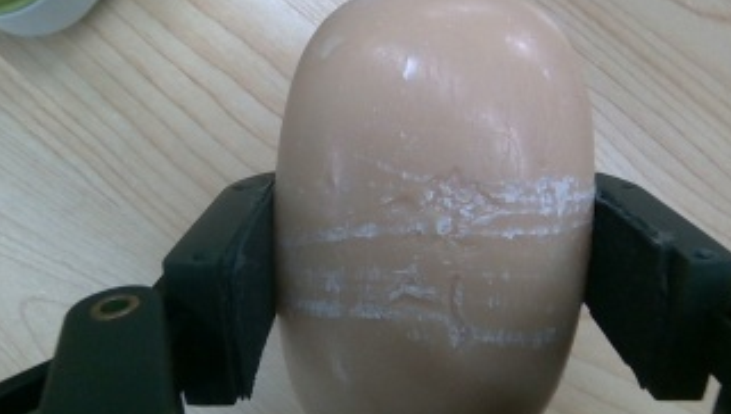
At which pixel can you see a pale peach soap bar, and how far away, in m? [436, 224], 0.078 m
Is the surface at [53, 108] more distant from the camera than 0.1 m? yes
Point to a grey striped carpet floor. I don't see any grey striped carpet floor in this image.
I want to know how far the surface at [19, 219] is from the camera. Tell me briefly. Around 0.167 m.
